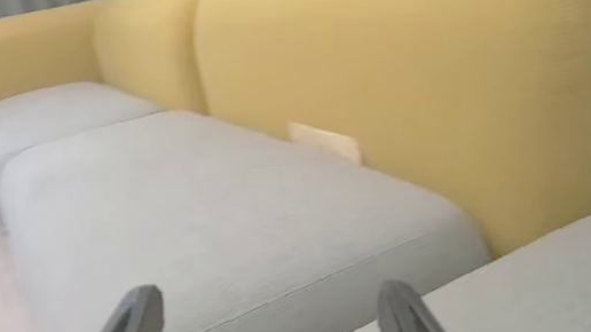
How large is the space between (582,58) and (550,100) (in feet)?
0.181

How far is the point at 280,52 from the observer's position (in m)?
1.206

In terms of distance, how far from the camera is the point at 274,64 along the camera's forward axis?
1238mm

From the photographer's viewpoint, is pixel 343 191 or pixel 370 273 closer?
pixel 370 273

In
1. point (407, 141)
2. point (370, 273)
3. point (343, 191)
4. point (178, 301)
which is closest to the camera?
point (178, 301)

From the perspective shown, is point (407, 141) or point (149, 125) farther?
point (149, 125)

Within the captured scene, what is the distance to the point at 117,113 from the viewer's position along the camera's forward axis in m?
1.713

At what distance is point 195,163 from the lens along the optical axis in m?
1.032

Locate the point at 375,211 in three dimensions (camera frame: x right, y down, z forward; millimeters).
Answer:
(106, 62, 749)

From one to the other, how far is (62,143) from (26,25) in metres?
1.485

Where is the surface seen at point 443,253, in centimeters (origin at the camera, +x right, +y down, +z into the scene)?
(19.0, 11.3, 71.5)

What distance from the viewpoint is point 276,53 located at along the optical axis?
121.7 centimetres

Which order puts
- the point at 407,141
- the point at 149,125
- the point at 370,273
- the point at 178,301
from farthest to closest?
the point at 149,125 > the point at 407,141 > the point at 370,273 > the point at 178,301

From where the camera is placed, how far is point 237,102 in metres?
1.446

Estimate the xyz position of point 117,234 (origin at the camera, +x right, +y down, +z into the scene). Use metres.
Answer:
(-0.251, 0.096, 0.774)

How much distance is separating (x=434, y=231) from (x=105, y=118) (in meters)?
1.215

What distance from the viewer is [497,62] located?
0.735 meters

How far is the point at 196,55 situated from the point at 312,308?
47.06 inches

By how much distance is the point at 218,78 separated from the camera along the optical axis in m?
1.532

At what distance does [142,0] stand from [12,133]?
62.3 centimetres

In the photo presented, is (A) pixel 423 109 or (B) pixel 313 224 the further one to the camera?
(A) pixel 423 109

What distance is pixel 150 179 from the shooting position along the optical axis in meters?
0.971

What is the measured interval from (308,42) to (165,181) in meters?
0.386
